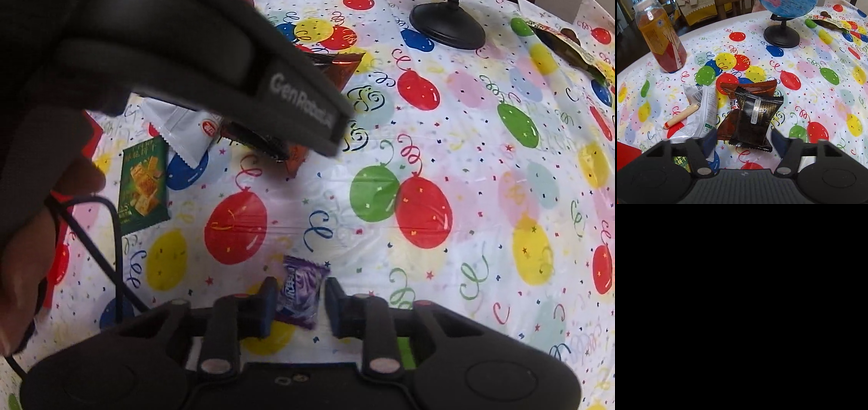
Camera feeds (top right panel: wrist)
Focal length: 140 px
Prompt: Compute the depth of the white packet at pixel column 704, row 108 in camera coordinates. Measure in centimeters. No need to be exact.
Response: ~19 cm

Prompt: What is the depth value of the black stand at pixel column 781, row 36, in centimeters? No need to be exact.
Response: ~30 cm

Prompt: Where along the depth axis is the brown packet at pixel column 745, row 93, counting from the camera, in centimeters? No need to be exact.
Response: ~15 cm

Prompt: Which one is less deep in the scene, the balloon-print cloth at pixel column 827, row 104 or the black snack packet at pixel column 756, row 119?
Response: The black snack packet

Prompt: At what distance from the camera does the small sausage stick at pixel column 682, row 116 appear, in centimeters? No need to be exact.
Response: ~22 cm

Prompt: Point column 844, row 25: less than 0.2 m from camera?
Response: No

